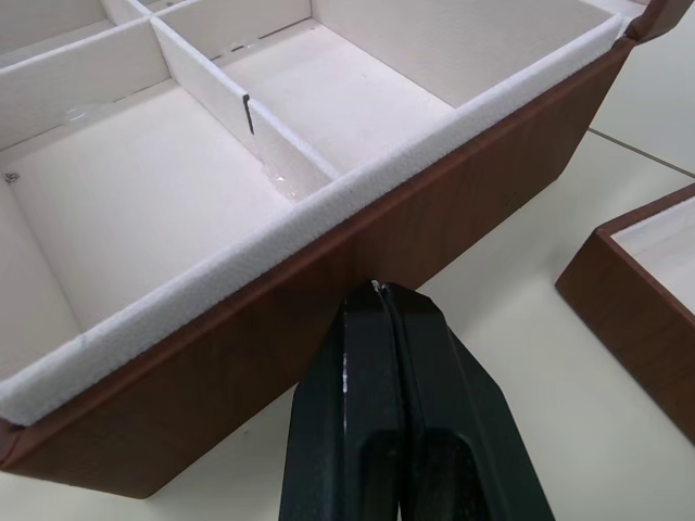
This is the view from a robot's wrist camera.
Of the spot at (293, 66) and the spot at (330, 239), the one sitting further away is the spot at (293, 66).
Of the spot at (315, 256) and the spot at (106, 84), the one with the larger depth is the spot at (106, 84).
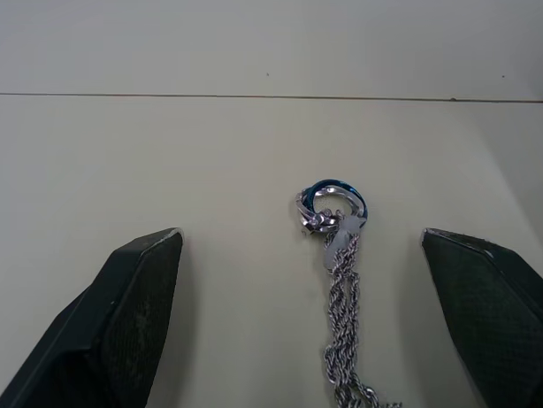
Of the spot at (495, 173) and the spot at (311, 333), the one sitting further away is the spot at (495, 173).
